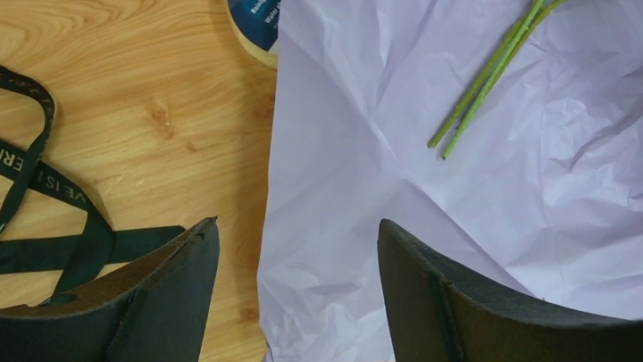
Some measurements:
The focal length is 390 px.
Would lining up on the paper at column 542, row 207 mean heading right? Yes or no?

yes

